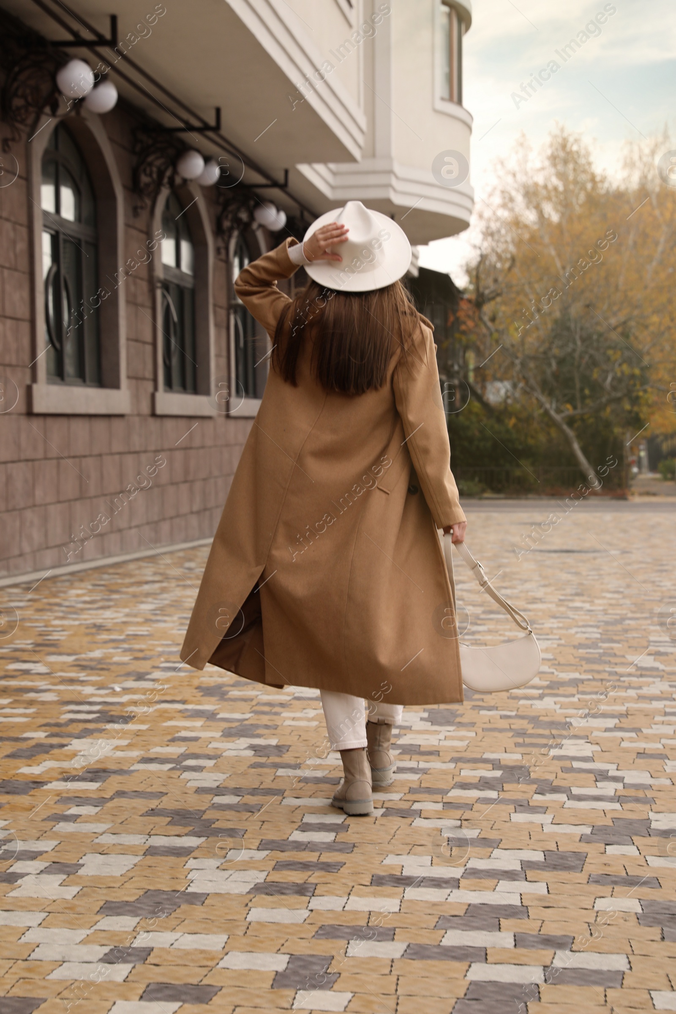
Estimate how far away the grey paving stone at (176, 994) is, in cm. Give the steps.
Endpoints: (143, 991), (214, 994)
Real size ≈ 14.4 cm
Size in pixels = √((214 - 143)² + (994 - 991)²) = 71 px
Focal length ≈ 1080 px
Depth = focal length · real size / size in pixels = 1080 · 14.4 / 71 = 219.0 cm
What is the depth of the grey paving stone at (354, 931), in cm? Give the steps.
Endpoints: (316, 931), (395, 934)
Real size ≈ 18.1 cm
Size in pixels = √((395 - 316)² + (934 - 931)²) = 79 px
Depth = focal length · real size / size in pixels = 1080 · 18.1 / 79 = 247.4 cm
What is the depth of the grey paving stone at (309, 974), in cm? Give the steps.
Endpoints: (274, 976), (338, 976)
Real size ≈ 13.4 cm
Size in pixels = 338 - 274 = 64 px
Depth = focal length · real size / size in pixels = 1080 · 13.4 / 64 = 226.1 cm
